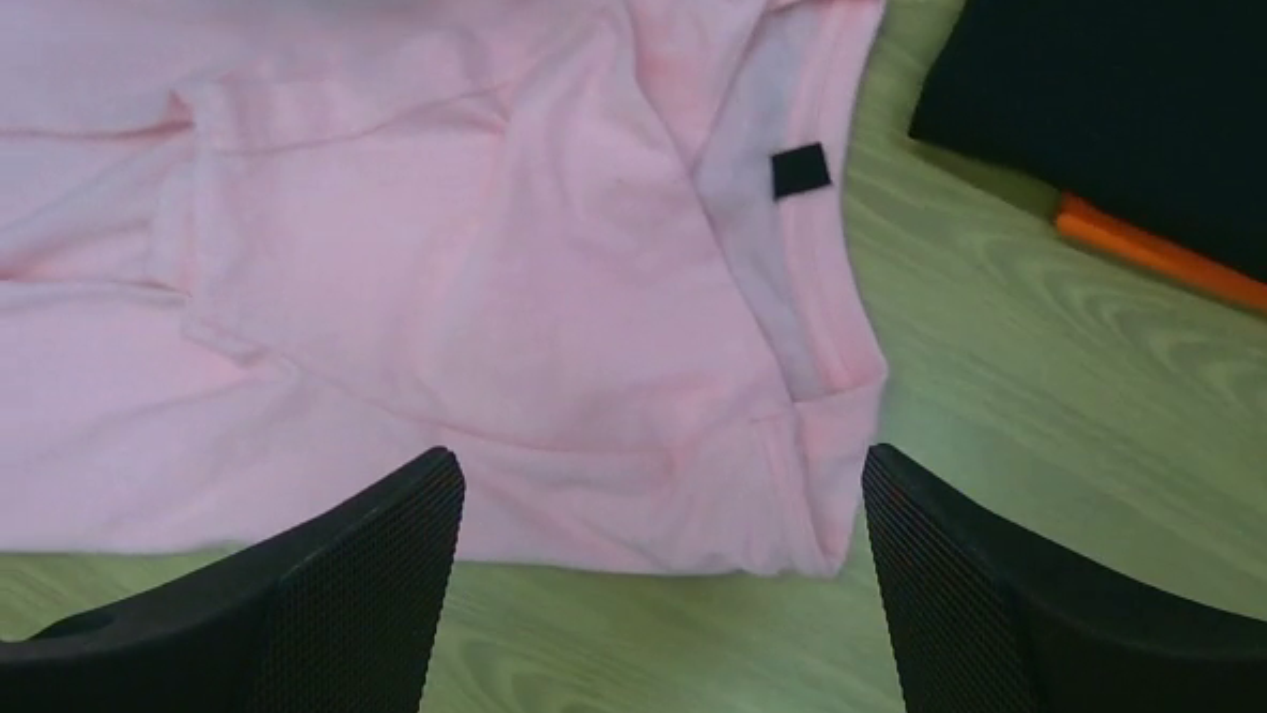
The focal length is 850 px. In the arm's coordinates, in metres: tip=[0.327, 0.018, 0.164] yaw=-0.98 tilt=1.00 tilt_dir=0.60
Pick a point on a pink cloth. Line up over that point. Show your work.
Pink cloth: pixel (349, 210)
Going straight down, the gripper lands at: (684, 466)
Offset right in the image ~ -0.120 m
Offset up in the image ~ 0.094 m
Image right, in the arm's axes = (cos(yaw), sin(yaw)) = (cos(-0.98), sin(-0.98)) = (0.557, -0.830)
Image up, in the arm's axes = (-sin(yaw), cos(yaw)) = (0.830, 0.557)
Move = offset right * image right + offset up * image up = -0.120 * (0.557, -0.830) + 0.094 * (0.830, 0.557) = (0.011, 0.152) m
New position = tip + move = (0.327, 0.018) + (0.011, 0.152) = (0.338, 0.170) m
Length of the move = sqrt(0.011**2 + 0.152**2) = 0.152 m
Already lined up (within 0.02 m)? 0.152 >= 0.02, so no
